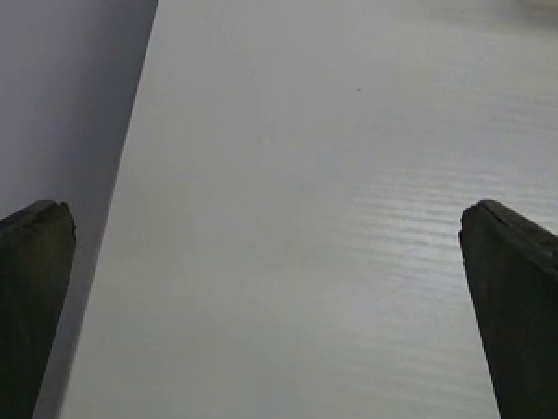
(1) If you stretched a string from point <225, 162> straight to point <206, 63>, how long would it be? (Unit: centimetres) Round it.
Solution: approximately 5 cm
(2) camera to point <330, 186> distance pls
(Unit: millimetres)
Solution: approximately 322 mm
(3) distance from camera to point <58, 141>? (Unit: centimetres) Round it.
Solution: approximately 37 cm
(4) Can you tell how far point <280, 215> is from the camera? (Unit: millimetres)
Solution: approximately 328 mm
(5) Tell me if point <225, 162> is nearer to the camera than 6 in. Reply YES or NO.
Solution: NO
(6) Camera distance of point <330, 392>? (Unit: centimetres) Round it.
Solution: approximately 31 cm
